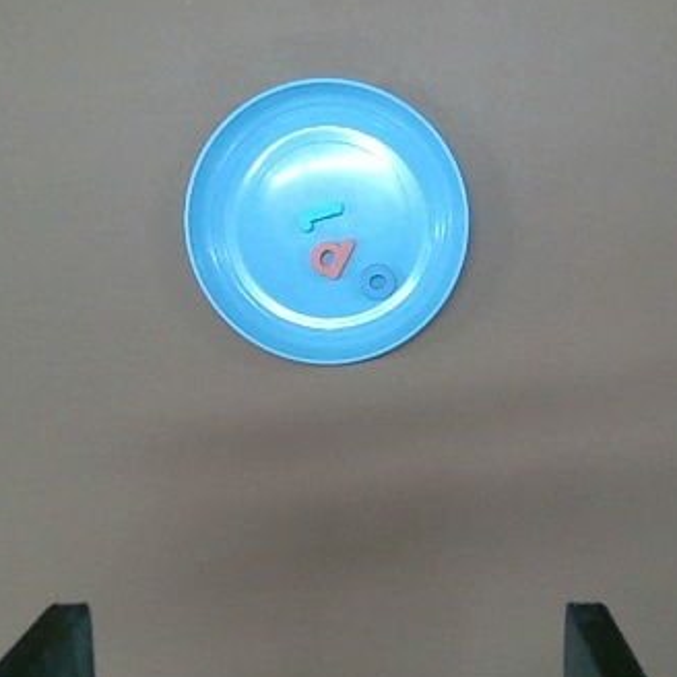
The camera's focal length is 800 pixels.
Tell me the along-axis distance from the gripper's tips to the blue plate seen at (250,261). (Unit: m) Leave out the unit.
0.421
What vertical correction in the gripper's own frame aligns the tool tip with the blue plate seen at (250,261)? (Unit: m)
up 0.067
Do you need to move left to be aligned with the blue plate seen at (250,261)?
Yes
